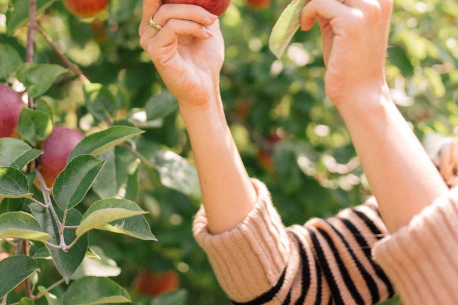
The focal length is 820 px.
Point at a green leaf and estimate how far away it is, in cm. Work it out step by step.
Pixel: (69, 237)
Opposite edges: (36, 203), (76, 269)
Size in the image = √((76 - 36)² + (269 - 203)²) = 77 px
True size ≈ 9.0 cm
Depth = focal length · true size / size in the image = 820 · 9.0 / 77 = 95.8 cm
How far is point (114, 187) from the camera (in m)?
1.172
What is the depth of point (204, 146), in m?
1.171
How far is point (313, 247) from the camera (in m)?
1.286
